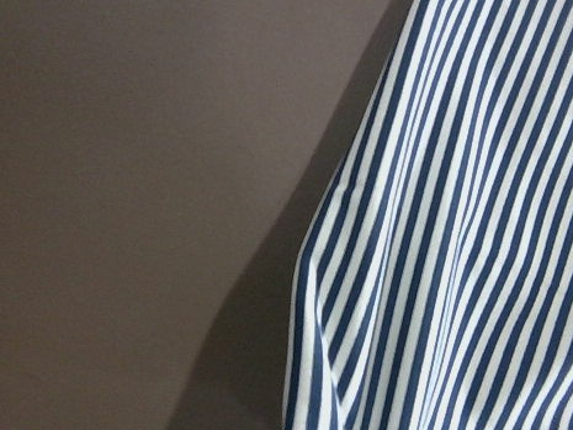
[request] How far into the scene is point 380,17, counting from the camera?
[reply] It's about 20.9 cm away.
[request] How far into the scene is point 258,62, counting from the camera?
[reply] It's about 20.8 cm away.
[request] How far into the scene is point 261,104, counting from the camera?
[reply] It's about 20.7 cm away.
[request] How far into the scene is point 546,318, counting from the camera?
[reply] It's about 20.5 cm away.
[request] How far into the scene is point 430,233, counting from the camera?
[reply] It's about 19.9 cm away.
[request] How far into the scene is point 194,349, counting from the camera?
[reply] It's about 20.0 cm away.
